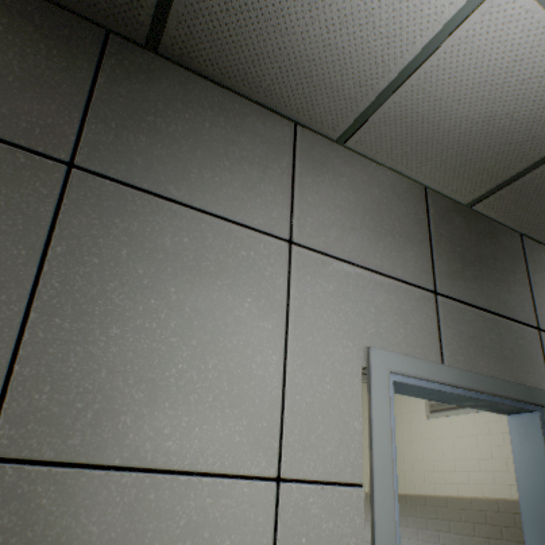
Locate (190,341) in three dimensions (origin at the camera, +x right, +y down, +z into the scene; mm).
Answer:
(-296, 259, 1552)

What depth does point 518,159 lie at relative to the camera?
2388 millimetres

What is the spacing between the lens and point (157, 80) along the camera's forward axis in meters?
1.95

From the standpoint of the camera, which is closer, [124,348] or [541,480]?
[124,348]

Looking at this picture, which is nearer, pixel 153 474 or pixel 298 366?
pixel 153 474

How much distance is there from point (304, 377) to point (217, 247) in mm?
632

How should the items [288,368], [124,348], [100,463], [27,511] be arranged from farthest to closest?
[288,368] → [124,348] → [100,463] → [27,511]

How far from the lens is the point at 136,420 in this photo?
1357 mm

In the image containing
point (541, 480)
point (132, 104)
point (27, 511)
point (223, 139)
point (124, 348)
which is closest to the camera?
point (27, 511)

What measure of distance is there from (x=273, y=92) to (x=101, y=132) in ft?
2.71

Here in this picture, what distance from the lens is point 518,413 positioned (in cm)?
245

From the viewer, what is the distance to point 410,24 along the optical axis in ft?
5.90

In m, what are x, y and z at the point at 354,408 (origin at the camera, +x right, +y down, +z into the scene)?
(0.35, 0.58, 1.78)

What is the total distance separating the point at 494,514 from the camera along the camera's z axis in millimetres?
3251

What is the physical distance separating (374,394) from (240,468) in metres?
0.68

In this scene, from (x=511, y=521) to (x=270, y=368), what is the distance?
9.22ft

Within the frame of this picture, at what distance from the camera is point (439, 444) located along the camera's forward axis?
3.91 meters

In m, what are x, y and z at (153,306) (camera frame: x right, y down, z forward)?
(-0.42, 0.13, 1.54)

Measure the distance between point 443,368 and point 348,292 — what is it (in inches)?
24.6

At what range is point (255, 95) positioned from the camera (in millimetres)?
2137

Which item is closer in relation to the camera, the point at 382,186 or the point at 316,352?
the point at 316,352

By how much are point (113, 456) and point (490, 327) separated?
6.95ft

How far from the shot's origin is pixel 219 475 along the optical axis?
141 cm
